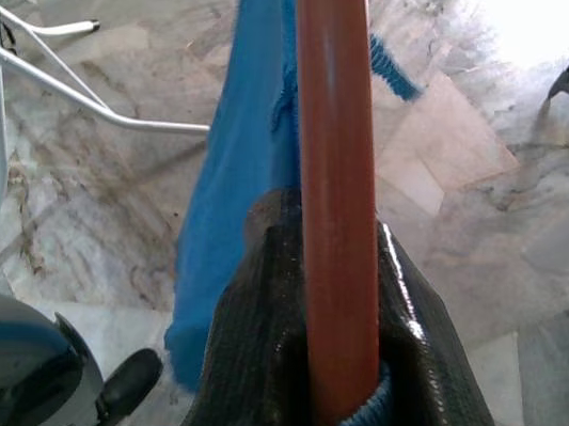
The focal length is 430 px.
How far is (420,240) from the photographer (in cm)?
88.1

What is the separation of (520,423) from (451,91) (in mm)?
751

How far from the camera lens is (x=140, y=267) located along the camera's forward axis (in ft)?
2.786

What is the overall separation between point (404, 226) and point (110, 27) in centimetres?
98.3

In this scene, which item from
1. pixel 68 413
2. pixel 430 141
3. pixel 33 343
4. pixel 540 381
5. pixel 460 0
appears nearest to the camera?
pixel 33 343

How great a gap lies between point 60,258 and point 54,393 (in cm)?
50.6

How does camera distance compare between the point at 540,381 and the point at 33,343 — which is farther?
the point at 540,381

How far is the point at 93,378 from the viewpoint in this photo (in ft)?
1.627

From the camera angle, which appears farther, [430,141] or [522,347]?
[430,141]

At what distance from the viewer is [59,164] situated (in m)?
0.972

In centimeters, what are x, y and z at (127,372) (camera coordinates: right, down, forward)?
(-26.0, 26.3, 72.4)

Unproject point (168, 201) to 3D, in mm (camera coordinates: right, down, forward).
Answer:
(-248, -25, 923)

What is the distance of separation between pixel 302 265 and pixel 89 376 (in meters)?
0.496

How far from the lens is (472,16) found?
4.115 ft

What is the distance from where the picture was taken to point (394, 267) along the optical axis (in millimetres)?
69

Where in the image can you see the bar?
(334, 105)

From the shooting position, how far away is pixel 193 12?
1243 mm

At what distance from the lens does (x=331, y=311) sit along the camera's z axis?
56 millimetres
